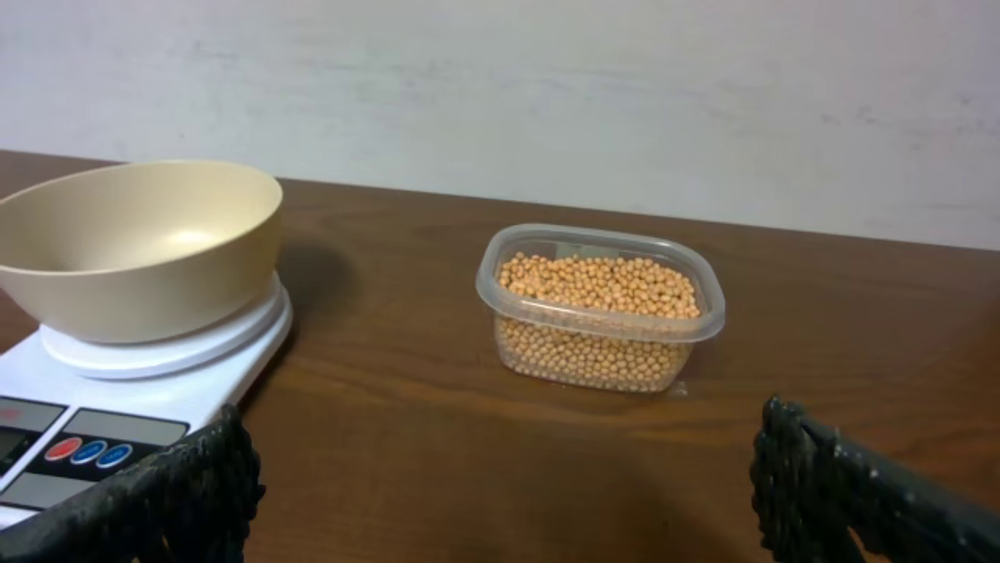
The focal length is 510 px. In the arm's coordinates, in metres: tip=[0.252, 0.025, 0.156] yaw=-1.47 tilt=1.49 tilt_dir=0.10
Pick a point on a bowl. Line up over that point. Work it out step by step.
Bowl: pixel (141, 243)
Going straight down, the gripper lands: below the image
Error right in the image ≈ -0.268 m
Error up in the image ≈ 0.278 m
Image right, in the arm's axes = (cos(yaw), sin(yaw)) = (cos(-1.47), sin(-1.47)) = (0.101, -0.995)
Image up, in the arm's axes = (-sin(yaw), cos(yaw)) = (0.995, 0.101)
Move = error right * image right + error up * image up = -0.268 * (0.101, -0.995) + 0.278 * (0.995, 0.101) = (0.250, 0.295) m
Target = tip + move = (0.252, 0.025) + (0.250, 0.295) = (0.502, 0.320) m
Length of the move = sqrt(0.250^2 + 0.295^2) = 0.387 m
Lined up before moving (within 0.02 m)? 0.387 >= 0.02, so no
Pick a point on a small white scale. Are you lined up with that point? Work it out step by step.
Small white scale: pixel (102, 401)
Going straight down, the gripper lands: below the image
Error right in the image ≈ -0.225 m
Error up in the image ≈ 0.152 m
Image right, in the arm's axes = (cos(yaw), sin(yaw)) = (cos(-1.47), sin(-1.47)) = (0.101, -0.995)
Image up, in the arm's axes = (-sin(yaw), cos(yaw)) = (0.995, 0.101)
Move = error right * image right + error up * image up = -0.225 * (0.101, -0.995) + 0.152 * (0.995, 0.101) = (0.129, 0.239) m
Target = tip + move = (0.252, 0.025) + (0.129, 0.239) = (0.381, 0.264) m
Length of the move = sqrt(0.129^2 + 0.239^2) = 0.272 m
Lined up (within 0.02 m)? 0.272 >= 0.02, so no
